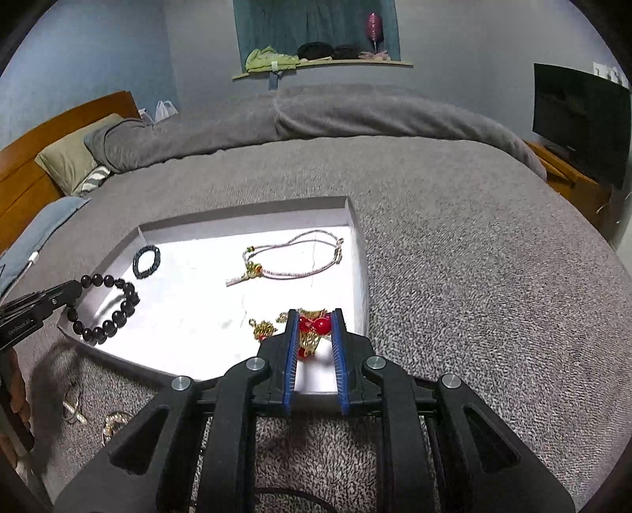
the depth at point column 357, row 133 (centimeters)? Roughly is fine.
Roughly 58 centimeters.
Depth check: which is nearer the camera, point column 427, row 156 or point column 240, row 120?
Point column 427, row 156.
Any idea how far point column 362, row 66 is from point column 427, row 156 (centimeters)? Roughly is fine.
Roughly 189 centimeters.
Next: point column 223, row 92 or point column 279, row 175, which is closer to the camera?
Point column 279, row 175.
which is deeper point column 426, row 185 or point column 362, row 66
Point column 362, row 66.
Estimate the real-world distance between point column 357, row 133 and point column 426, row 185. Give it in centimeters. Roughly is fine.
Roughly 35 centimeters.
